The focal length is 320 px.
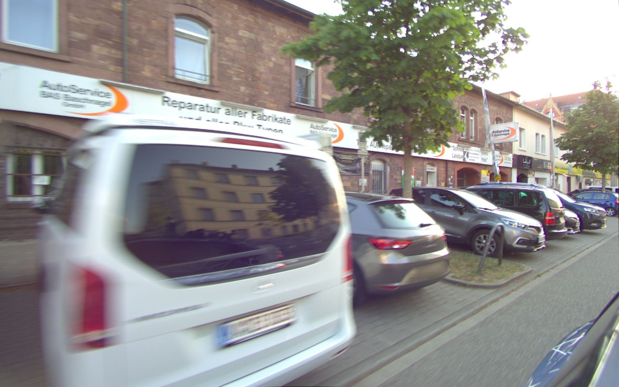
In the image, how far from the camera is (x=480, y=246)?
292 inches

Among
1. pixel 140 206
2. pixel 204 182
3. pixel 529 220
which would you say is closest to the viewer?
pixel 140 206

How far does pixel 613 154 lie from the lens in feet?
75.8

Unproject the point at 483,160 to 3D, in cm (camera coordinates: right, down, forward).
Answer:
(1178, -184, 2113)

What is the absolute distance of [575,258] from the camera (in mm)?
7296

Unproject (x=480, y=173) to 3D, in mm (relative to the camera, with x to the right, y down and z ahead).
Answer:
(11842, -1073, 21612)

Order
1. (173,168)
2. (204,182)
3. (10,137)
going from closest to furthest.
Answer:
(173,168) < (204,182) < (10,137)

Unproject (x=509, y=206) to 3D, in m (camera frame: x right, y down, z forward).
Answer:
(5.08, 0.41, 7.97)

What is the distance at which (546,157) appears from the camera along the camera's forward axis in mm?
28313

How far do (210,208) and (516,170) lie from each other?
28.4 meters

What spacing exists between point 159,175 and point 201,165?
210mm

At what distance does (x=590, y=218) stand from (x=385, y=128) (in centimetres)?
993

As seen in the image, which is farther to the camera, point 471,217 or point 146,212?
point 471,217

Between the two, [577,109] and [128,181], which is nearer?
[128,181]

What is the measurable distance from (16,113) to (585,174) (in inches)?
1831

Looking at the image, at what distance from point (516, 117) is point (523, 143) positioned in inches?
116

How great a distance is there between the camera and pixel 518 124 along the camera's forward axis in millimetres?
24956

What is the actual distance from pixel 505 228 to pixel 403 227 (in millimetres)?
2456

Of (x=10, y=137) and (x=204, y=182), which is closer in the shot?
(x=204, y=182)

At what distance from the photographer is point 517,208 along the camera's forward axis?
305 inches

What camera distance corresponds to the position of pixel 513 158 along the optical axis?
24.0 m

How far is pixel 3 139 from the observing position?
7.49 metres

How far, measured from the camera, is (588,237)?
1061cm
